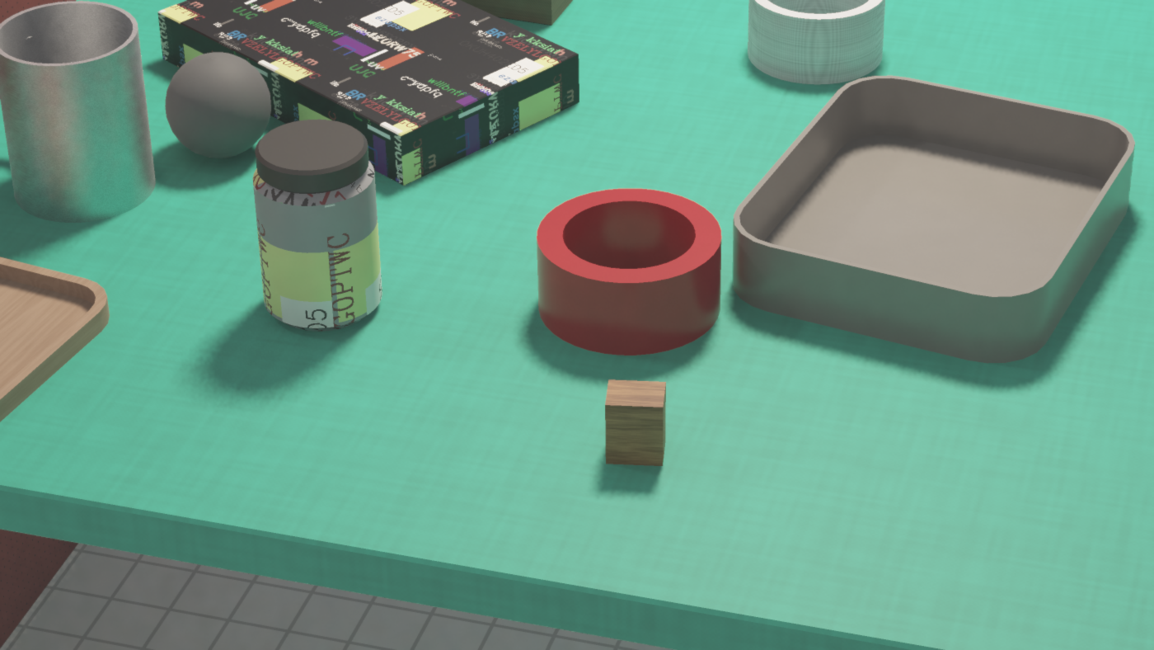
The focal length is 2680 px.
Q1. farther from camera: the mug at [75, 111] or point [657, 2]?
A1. Point [657, 2].

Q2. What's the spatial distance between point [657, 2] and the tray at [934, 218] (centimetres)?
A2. 35 cm.

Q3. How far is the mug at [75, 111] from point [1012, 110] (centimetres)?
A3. 58 cm.

